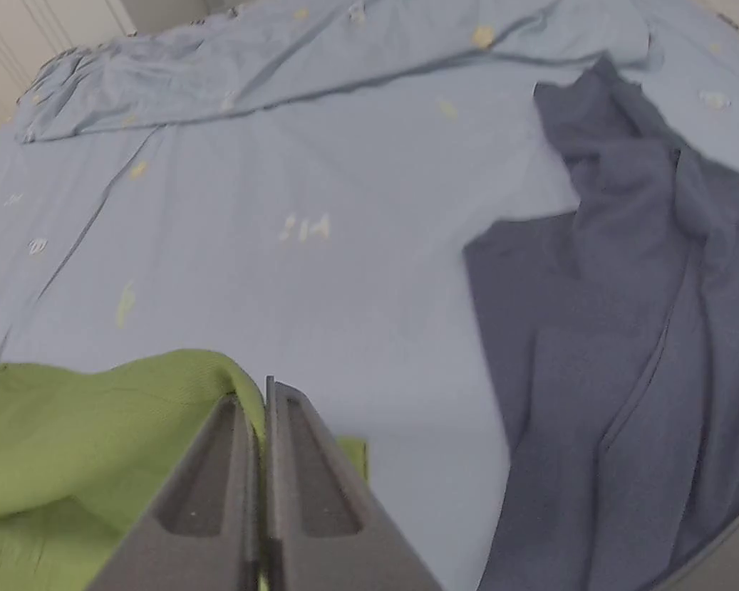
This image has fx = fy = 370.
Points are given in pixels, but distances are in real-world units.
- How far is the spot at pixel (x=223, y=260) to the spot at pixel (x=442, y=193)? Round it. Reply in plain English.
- The Euclidean distance from the spot at pixel (x=223, y=260) to the spot at pixel (x=442, y=193) measures 22 centimeters.
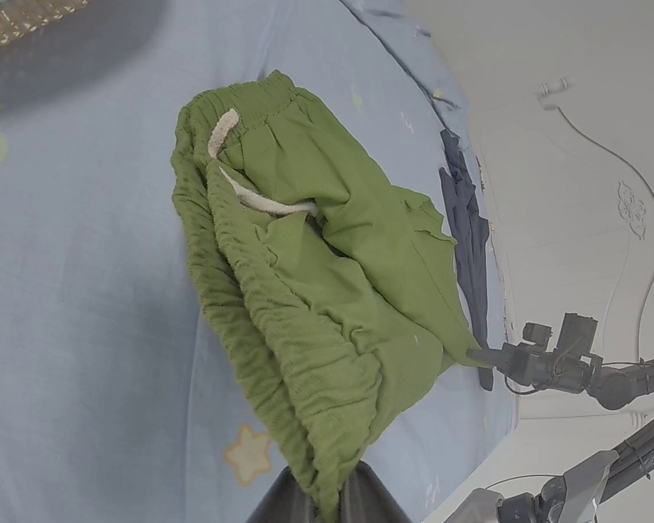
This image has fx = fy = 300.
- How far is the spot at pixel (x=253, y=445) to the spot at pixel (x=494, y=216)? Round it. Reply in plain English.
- The Euclidean distance from the spot at pixel (x=253, y=445) to the spot at pixel (x=494, y=216) measures 125 centimeters.
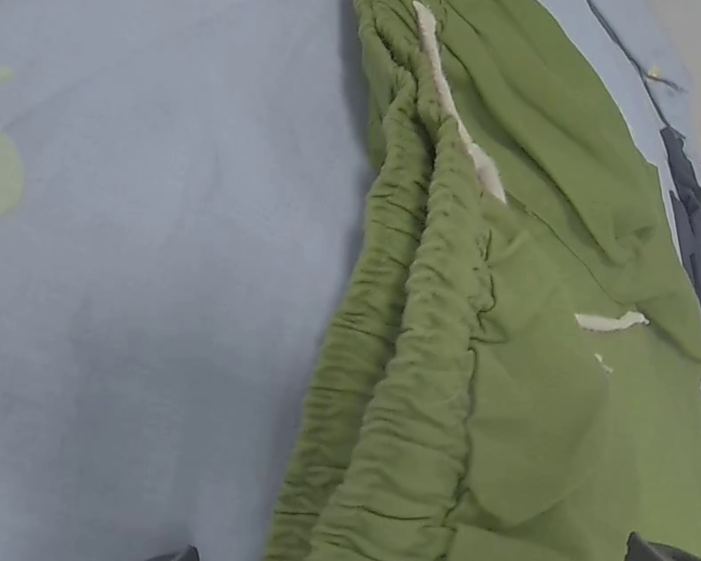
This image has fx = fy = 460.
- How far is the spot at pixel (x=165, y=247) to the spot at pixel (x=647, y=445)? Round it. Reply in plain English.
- The Euclidean distance from the spot at pixel (x=165, y=247) to the spot at pixel (x=647, y=445) measures 29 centimeters.
